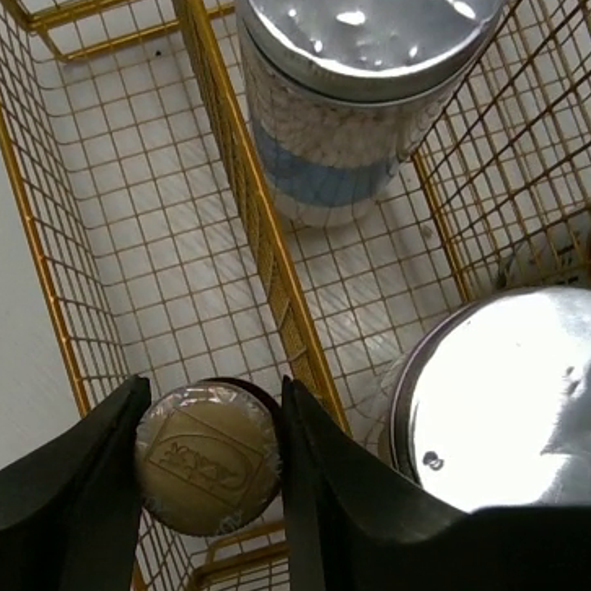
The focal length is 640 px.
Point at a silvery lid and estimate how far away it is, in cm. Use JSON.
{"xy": [370, 12], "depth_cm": 12.8}
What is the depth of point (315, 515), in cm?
8.5
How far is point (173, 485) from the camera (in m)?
0.12
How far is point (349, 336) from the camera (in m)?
0.30
